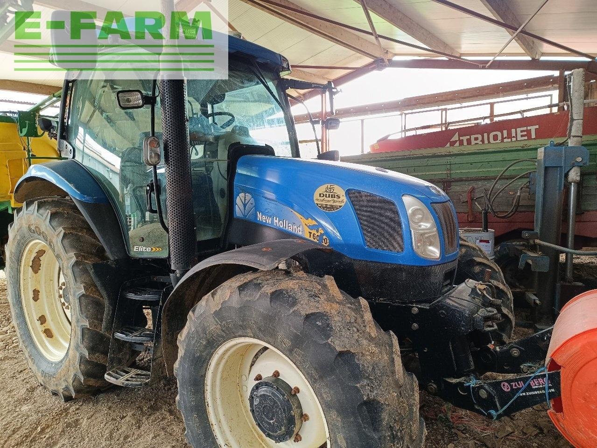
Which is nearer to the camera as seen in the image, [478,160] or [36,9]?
[478,160]

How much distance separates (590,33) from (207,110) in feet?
25.3

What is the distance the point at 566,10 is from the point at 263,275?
688 centimetres

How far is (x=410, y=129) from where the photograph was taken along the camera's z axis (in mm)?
9460

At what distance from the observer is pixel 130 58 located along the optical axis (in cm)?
233

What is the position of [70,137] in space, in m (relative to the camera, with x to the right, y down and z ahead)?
(-1.65, -0.63, 2.87)

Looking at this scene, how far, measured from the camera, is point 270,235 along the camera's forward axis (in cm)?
219

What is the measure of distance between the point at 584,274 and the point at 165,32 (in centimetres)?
516

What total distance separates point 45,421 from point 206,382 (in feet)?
4.47

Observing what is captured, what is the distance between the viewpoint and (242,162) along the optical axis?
235 centimetres

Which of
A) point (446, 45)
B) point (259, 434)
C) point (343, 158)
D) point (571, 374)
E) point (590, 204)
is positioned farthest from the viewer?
point (446, 45)

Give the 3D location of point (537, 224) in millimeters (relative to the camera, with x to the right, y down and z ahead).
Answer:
(2397, 0, 3995)

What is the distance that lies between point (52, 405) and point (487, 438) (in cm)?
267

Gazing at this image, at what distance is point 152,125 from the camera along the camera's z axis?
85.1 inches

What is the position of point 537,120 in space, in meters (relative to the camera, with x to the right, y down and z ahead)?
(4.14, -1.79, 6.90)

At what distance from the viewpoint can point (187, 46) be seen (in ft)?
7.13

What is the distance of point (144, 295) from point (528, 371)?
2074 millimetres

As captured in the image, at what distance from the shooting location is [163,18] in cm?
199

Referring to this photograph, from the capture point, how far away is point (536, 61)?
8.27 m

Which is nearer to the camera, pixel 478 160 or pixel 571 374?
pixel 571 374

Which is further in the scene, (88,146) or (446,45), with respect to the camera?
(446,45)

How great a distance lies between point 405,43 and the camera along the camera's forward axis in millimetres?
7460

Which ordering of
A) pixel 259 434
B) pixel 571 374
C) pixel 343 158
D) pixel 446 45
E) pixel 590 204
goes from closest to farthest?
pixel 571 374 → pixel 259 434 → pixel 590 204 → pixel 343 158 → pixel 446 45
